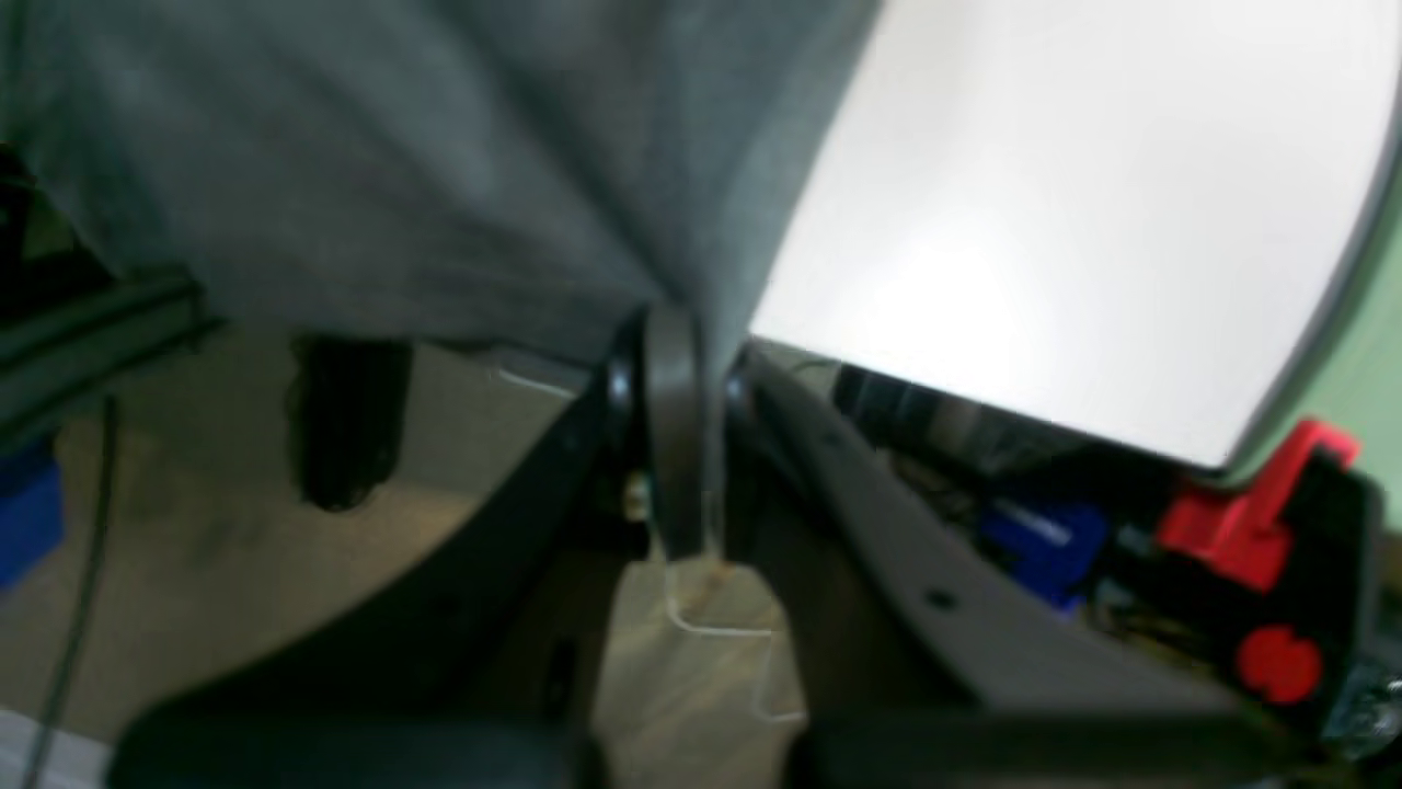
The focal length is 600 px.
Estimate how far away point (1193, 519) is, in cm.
20.6
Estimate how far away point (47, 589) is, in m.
0.840
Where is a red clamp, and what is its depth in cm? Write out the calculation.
Position in the image: (1260, 526)
Edge pixels: (1208, 567), (1301, 421)
Apparent span = sqrt((1301 - 1208)^2 + (567 - 421)^2) = 173 px
Actual span ≈ 5.4 cm
Distance = focal length * actual span / apparent span = 600 * 5.4 / 173 = 18.7 cm
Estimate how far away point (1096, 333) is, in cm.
16.2
